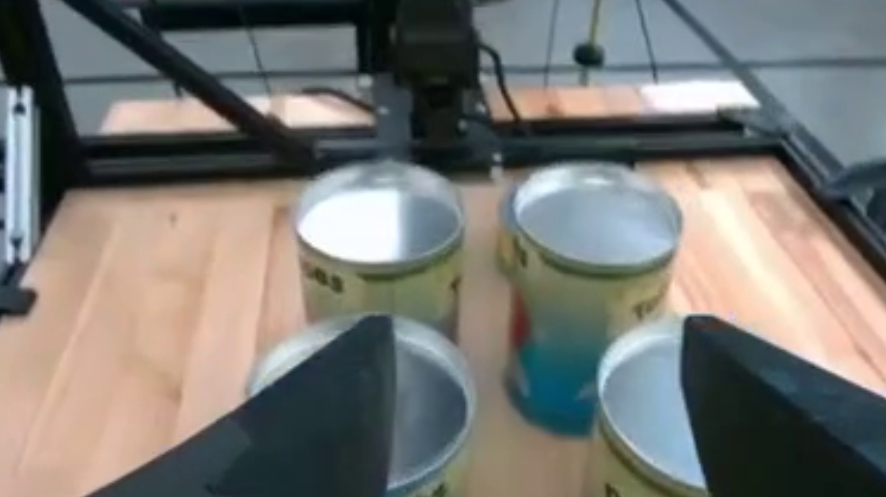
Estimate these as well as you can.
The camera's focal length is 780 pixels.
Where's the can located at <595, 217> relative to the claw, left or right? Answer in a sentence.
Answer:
I'd say right.
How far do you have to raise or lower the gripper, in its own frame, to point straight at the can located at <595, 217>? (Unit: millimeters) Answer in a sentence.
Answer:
Shift 55 millimetres down.
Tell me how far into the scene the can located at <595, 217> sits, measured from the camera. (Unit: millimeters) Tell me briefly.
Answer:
Maybe 310 millimetres.
